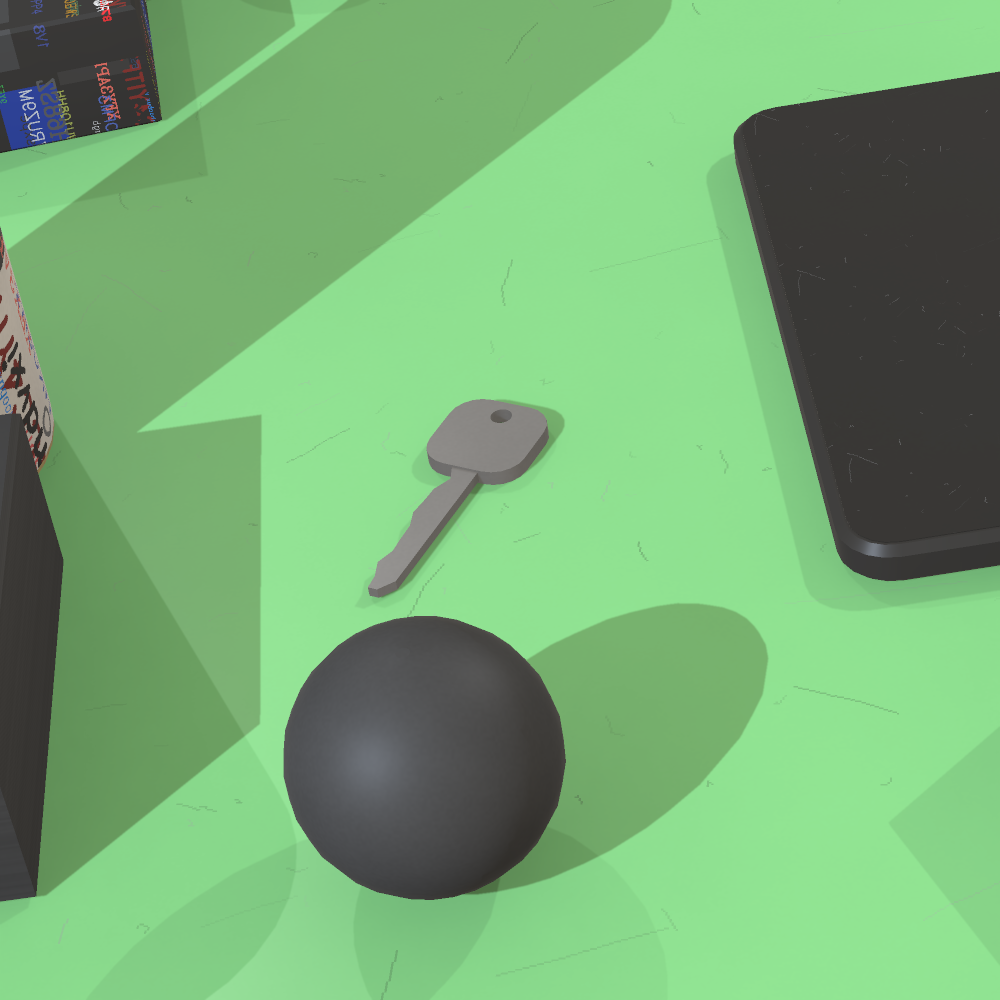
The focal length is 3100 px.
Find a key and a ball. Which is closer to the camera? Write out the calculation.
Key: at (468, 463), depth ~ 55.4 cm
Ball: at (424, 757), depth ~ 44.8 cm
Compare the depths: 44.8 < 55.4
Closer: ball
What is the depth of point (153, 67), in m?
0.674
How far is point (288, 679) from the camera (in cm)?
52.0
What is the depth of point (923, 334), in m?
0.557
